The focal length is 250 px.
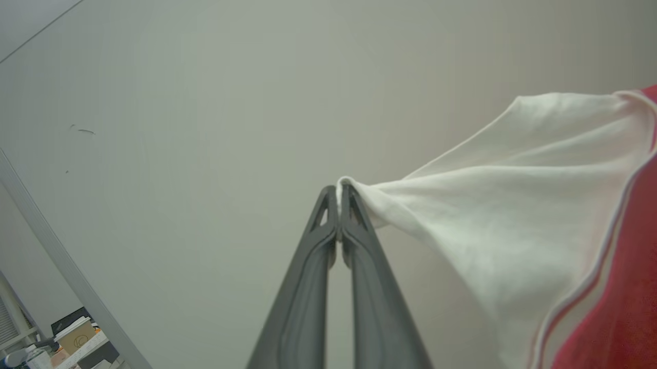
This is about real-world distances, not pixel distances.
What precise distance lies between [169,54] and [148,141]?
124mm

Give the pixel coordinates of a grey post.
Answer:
[56, 256]

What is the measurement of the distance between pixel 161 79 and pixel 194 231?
8.35 inches

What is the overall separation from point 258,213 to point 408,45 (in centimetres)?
29.5

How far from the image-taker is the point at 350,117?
316 millimetres

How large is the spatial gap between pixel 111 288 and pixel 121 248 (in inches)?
3.40

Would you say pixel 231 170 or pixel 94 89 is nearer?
pixel 231 170

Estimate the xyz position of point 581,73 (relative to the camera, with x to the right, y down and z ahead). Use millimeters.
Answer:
(384, -154, 358)

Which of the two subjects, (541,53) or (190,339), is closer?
(541,53)

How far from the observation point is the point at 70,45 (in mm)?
355

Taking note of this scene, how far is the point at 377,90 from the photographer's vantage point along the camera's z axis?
1.045 ft

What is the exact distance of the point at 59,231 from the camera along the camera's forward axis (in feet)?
1.293

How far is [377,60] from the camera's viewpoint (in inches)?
12.54

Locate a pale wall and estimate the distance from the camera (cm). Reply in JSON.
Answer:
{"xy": [206, 102], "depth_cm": 32.4}

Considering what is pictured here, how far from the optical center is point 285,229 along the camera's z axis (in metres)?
0.324

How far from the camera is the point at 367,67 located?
0.317m

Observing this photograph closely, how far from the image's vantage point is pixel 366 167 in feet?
1.042

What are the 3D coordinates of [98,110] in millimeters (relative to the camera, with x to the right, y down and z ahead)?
(-342, -97, 362)
